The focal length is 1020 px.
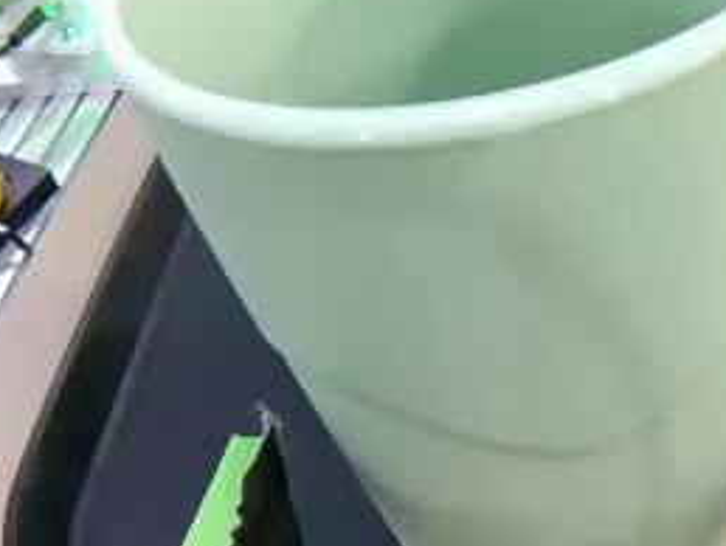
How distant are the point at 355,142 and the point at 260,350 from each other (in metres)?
0.211

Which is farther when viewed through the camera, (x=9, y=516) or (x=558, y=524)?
(x=9, y=516)

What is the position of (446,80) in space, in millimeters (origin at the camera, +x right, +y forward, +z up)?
(14, 173, 33)

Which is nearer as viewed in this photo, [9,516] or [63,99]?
[9,516]

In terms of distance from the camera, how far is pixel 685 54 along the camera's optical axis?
0.259ft

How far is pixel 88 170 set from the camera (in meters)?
0.373

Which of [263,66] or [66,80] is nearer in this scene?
[263,66]

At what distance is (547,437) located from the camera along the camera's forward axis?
0.382 ft

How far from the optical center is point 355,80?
16.5cm

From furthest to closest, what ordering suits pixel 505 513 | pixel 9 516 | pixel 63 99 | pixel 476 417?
1. pixel 63 99
2. pixel 9 516
3. pixel 505 513
4. pixel 476 417

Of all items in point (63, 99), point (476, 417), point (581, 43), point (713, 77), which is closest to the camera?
point (713, 77)

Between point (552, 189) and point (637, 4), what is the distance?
0.263ft

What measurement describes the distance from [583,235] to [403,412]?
3.8 cm

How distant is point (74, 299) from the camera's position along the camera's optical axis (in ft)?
1.075

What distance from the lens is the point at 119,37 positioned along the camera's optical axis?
0.105 meters

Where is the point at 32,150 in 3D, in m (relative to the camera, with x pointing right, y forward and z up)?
(-0.224, 0.663, 0.077)

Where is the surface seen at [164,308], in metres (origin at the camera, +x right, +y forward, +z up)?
(-0.061, 0.311, -0.011)

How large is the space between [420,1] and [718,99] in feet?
0.283

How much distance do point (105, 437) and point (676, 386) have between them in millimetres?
202

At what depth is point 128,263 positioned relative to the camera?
1.034 ft

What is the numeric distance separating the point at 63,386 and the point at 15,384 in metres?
0.037

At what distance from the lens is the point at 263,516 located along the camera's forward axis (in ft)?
0.471

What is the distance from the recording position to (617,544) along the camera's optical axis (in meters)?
0.143
